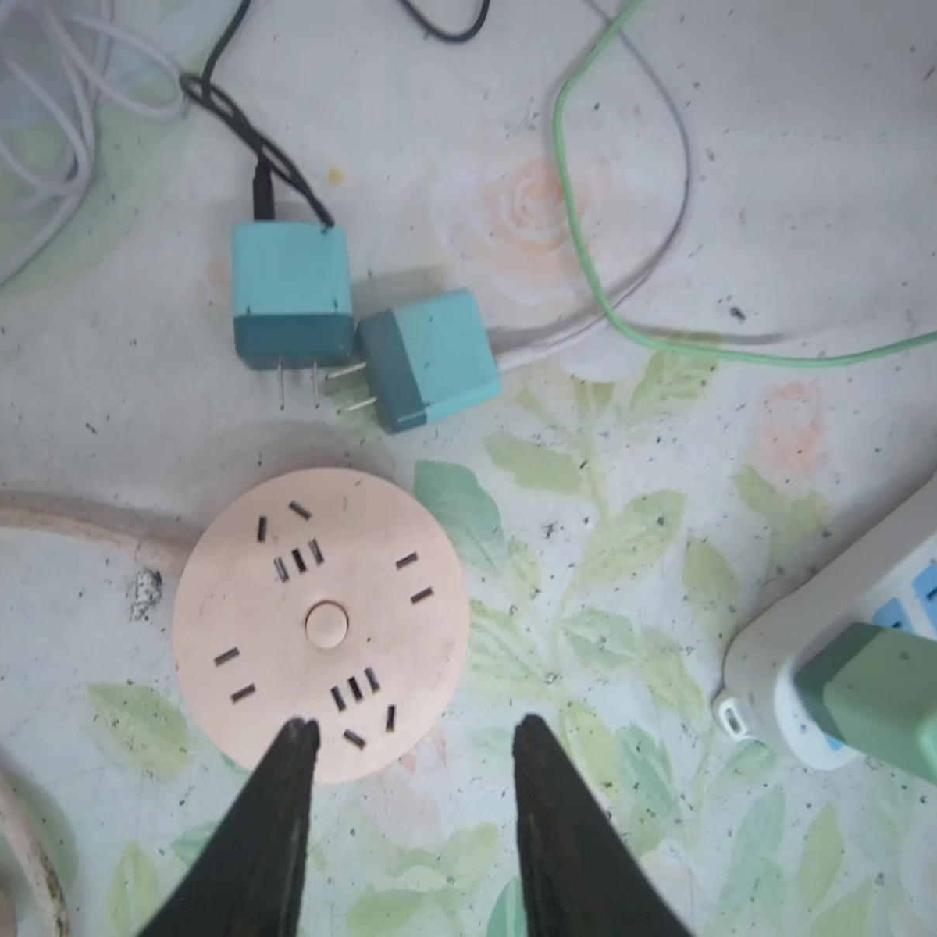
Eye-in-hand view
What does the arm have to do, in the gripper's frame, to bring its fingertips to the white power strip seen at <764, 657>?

Right by 5.8 inches, down by 3.2 inches and forward by 3.8 inches.

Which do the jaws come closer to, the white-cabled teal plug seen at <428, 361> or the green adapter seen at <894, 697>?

The white-cabled teal plug.

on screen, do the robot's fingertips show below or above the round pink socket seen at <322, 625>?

Below.

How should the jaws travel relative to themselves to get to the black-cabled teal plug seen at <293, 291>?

Left by 1.6 inches, up by 2.1 inches and forward by 4.9 inches.

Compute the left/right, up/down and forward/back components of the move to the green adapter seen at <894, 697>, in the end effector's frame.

Right by 6.4 inches, down by 2.4 inches and forward by 2.3 inches.

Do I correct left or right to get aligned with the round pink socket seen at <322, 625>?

Left.

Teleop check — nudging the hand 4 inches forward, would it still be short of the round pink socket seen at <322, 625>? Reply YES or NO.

NO.

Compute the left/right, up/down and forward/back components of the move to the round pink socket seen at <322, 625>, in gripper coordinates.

Left by 1.2 inches, down by 1.6 inches and forward by 2.9 inches.

